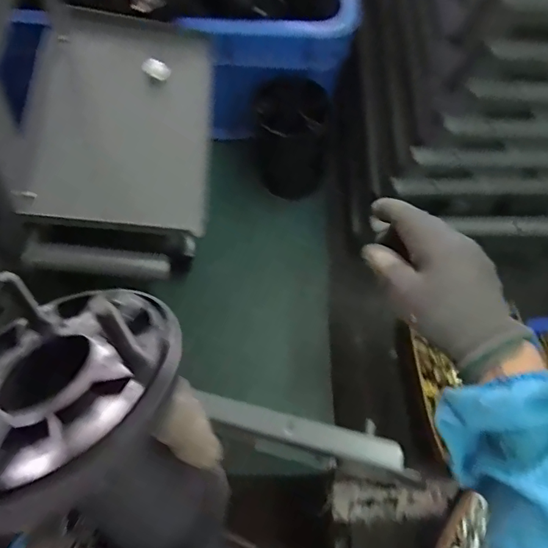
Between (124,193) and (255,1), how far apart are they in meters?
0.313

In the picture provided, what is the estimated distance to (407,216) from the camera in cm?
38.1

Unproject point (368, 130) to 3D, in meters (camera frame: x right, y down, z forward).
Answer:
(0.125, -0.189, 0.617)

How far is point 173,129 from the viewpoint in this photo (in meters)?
0.497

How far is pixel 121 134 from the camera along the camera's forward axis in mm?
487

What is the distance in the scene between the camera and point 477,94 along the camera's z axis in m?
0.449

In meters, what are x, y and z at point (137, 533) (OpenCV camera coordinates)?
(-0.063, 0.119, 0.215)

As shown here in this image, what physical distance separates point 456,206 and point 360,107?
190mm

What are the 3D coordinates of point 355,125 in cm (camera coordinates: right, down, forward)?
(11.2, -20.4, 64.2)

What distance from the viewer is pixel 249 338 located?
623 millimetres

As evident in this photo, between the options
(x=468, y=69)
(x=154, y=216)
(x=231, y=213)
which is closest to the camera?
(x=468, y=69)

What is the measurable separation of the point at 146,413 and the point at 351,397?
416 millimetres

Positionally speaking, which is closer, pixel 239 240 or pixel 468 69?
pixel 468 69

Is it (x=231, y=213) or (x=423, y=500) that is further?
(x=231, y=213)

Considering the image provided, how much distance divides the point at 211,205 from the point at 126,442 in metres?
0.562

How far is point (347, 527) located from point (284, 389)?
165 millimetres

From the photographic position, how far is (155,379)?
6.63 inches

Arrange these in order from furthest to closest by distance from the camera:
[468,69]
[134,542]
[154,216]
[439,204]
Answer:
[439,204] → [154,216] → [468,69] → [134,542]

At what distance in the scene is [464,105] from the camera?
460 millimetres

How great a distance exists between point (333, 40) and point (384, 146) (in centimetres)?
14.2

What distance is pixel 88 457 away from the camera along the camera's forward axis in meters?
0.149

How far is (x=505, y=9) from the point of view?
1.267 feet
